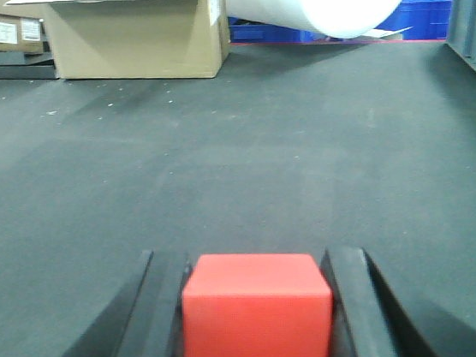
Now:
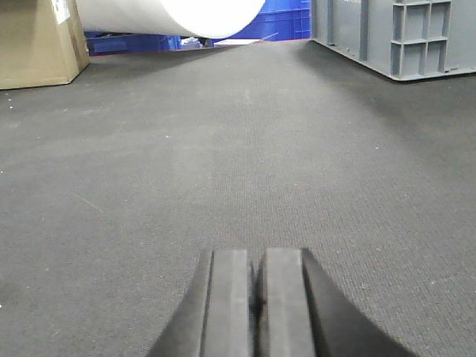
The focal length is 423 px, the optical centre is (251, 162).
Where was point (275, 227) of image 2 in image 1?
hidden
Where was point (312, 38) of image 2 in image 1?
[447, 41]
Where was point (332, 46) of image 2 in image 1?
[468, 59]
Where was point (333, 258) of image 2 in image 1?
hidden
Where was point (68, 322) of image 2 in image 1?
hidden
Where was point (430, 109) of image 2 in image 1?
out of view
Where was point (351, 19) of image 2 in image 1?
out of view
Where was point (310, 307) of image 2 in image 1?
on the gripper
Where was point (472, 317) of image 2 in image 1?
out of view
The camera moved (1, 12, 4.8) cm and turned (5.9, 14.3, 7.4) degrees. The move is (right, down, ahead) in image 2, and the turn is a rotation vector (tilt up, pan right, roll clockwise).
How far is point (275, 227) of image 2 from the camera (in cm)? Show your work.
In image 1: hidden, so can't triangulate
Depth ≈ 40.1 cm
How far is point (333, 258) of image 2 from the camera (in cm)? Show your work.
In image 1: hidden, so can't triangulate
Depth ≈ 35.1 cm
